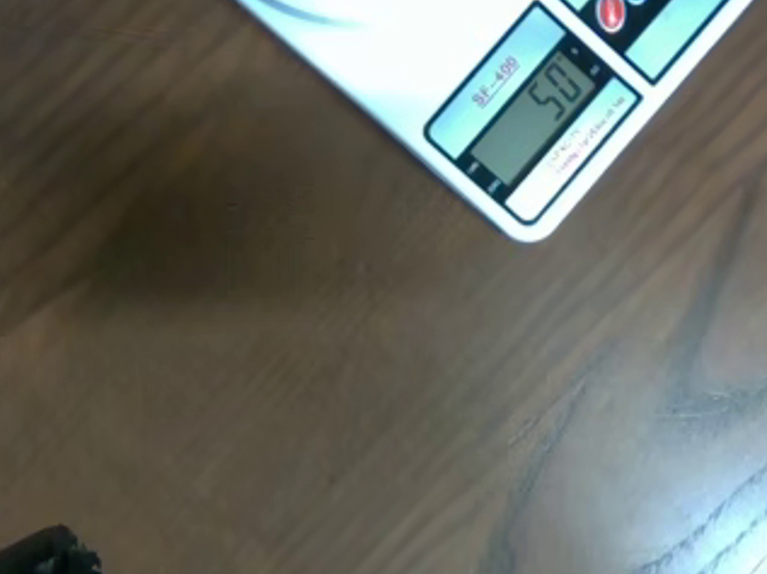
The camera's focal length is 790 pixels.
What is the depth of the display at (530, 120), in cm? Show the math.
Physical size: about 5.1 cm
Opposite edges: (488, 167), (577, 69)
Size in the image = sqrt((577 - 488)^2 + (167 - 69)^2) = 132 px
Distance from the camera = focal length * physical size / size in the image = 790 * 5.1 / 132 = 30.5 cm
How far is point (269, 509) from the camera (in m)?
0.31
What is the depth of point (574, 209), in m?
0.31
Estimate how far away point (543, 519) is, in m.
0.31
